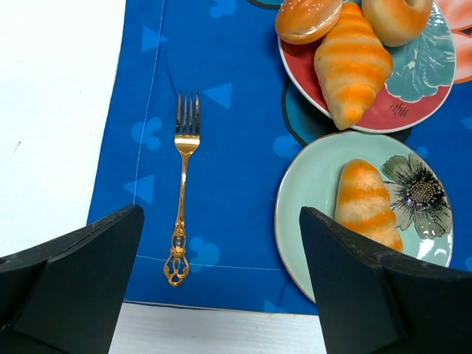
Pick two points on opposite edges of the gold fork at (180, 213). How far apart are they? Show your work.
Actual span ≈ 21.2 cm
Edges: (175, 286), (190, 91)
Apparent span = √((190 − 175)² + (286 − 91)²) = 196 px
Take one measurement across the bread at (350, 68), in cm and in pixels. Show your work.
Actual span ≈ 8.0 cm
Edges: (317, 47), (381, 88)
Apparent span = √((381 − 317)² + (88 − 47)²) = 76 px
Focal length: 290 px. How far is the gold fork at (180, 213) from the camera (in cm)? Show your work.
Depth = focal length × actual span ÷ apparent span = 290 × 21.2 ÷ 196 = 31.4 cm
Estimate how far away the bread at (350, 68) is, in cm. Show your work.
Depth = focal length × actual span ÷ apparent span = 290 × 8.0 ÷ 76 = 30.5 cm
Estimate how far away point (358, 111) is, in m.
0.292
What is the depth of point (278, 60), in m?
0.342
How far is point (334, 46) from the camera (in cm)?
29.9
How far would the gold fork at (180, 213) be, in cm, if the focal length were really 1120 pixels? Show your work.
Depth = focal length × actual span ÷ apparent span = 1120 × 21.2 ÷ 196 = 121.1 cm
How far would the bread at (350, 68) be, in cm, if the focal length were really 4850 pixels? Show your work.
Depth = focal length × actual span ÷ apparent span = 4850 × 8.0 ÷ 76 = 510.5 cm
